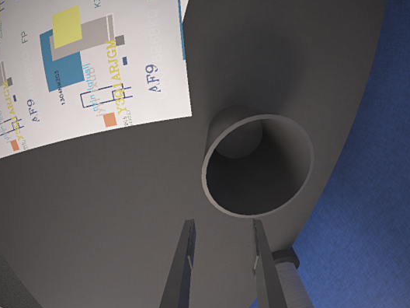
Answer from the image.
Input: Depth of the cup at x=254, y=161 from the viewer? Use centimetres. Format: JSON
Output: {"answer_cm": 22.2}
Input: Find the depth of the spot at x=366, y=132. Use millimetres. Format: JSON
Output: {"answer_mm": 331}
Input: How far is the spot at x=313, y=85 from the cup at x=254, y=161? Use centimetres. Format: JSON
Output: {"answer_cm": 10.9}
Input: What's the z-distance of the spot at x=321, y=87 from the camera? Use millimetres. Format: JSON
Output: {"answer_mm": 210}
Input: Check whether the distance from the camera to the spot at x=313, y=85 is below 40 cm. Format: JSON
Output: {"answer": true}
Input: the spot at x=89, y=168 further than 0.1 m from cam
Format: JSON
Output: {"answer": true}
